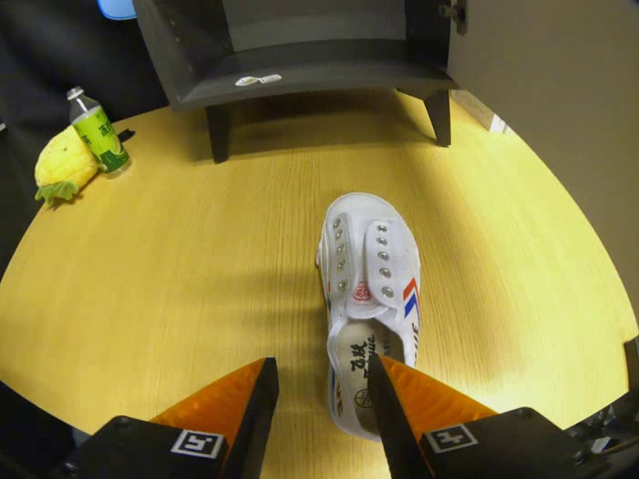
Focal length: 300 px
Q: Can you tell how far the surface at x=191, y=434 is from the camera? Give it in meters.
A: Around 0.066 meters.
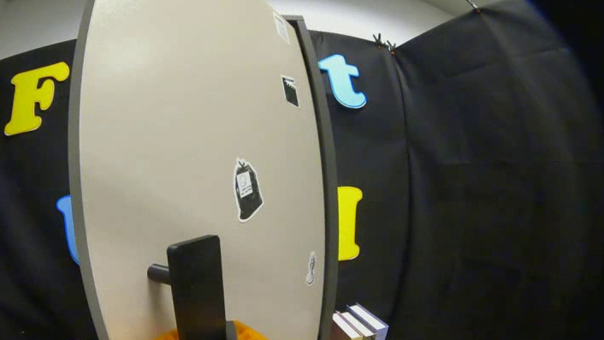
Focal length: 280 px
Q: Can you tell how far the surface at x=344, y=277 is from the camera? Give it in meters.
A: Around 1.009 meters.
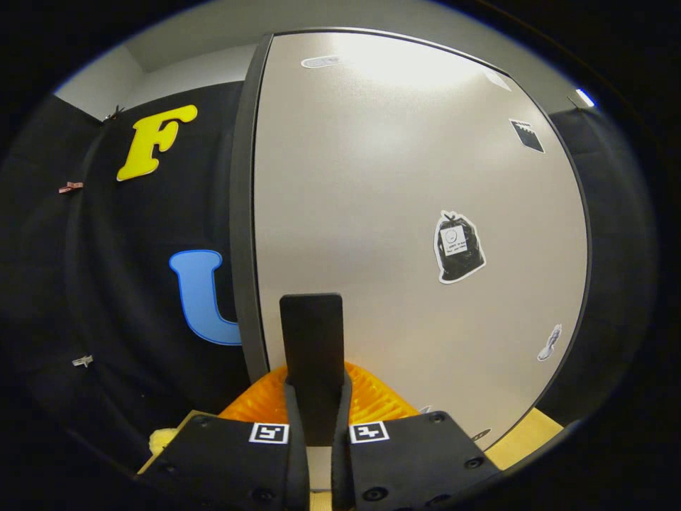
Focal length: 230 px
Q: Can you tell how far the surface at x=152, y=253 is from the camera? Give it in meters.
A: Around 0.484 meters.
